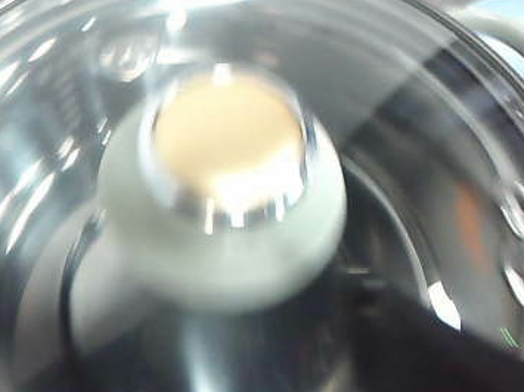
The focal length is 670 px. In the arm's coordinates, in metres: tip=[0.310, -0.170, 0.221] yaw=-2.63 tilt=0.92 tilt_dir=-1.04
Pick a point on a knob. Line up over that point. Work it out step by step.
Knob: pixel (220, 192)
Where the gripper would land: (174, 377)
Error right in the image ≈ 0.011 m
Error up in the image ≈ 0.026 m
Image right, in the arm's axes = (cos(yaw), sin(yaw)) = (cos(-2.63), sin(-2.63)) = (-0.872, -0.490)
Image up, in the arm's axes = (-sin(yaw), cos(yaw)) = (0.490, -0.872)
Move = error right · image right + error up · image up = 0.011 · (-0.872, -0.490) + 0.026 · (0.490, -0.872) = (0.003, -0.028) m
New position = tip + move = (0.310, -0.170) + (0.003, -0.028) = (0.313, -0.198) m
Distance to move = √(0.003² + (-0.028)²) = 0.028 m
Lined up to begin with (within 0.02 m)? 0.028 ≥ 0.02, so no
